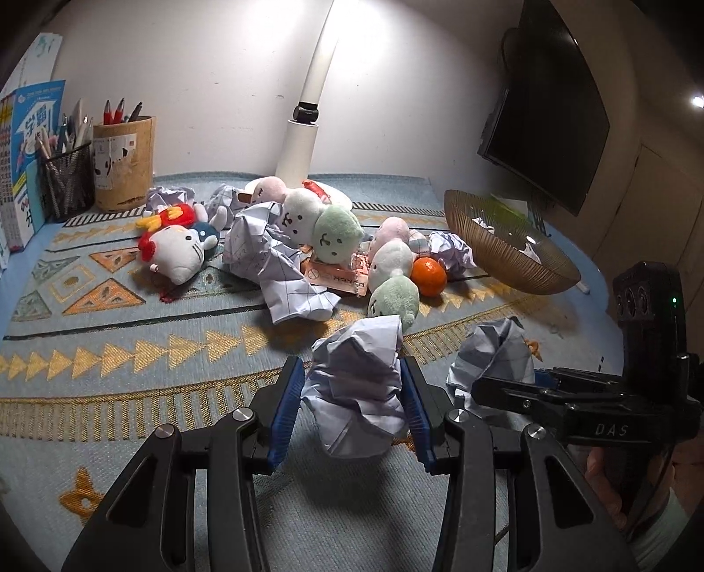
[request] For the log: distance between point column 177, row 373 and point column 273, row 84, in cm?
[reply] 41.2 centimeters
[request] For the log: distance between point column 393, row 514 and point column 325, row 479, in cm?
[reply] 4.2 centimeters
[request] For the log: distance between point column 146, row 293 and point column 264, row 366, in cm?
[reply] 12.0 centimeters
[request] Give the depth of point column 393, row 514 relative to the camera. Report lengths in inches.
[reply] 4.2 inches
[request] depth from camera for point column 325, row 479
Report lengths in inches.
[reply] 4.6 inches
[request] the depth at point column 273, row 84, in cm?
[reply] 31.3 centimeters
